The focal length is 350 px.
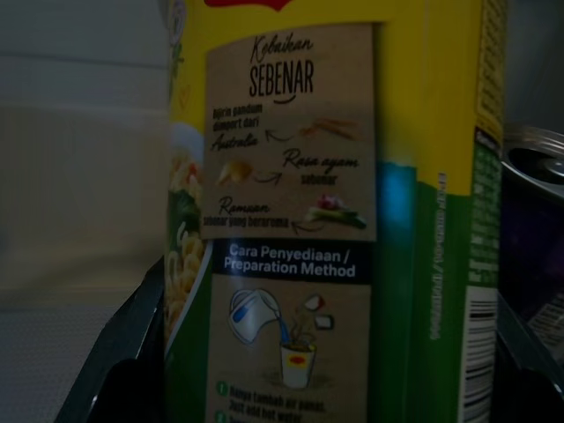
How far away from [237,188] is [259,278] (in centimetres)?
1.6

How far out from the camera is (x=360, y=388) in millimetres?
59

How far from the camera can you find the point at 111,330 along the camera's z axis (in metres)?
0.067

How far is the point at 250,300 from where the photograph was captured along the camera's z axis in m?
0.060

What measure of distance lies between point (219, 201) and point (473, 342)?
5.0 cm

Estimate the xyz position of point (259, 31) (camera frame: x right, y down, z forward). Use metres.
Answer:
(-0.004, -0.031, 0.060)

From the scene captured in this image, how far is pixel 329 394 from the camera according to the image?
5.9cm

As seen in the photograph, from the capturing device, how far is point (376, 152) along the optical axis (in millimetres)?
58

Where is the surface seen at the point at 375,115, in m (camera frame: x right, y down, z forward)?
(0.016, -0.016, 0.058)

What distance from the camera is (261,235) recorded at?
0.198 feet

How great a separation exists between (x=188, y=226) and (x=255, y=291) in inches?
0.69

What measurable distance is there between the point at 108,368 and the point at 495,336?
70mm

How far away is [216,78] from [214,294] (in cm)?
3.8

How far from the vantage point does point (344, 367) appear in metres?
0.059

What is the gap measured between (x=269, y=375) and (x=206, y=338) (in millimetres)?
13

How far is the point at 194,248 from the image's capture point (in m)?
0.064

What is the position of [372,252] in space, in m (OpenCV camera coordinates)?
(0.015, 0.006, 0.058)

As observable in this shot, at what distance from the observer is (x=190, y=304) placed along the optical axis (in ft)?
0.208
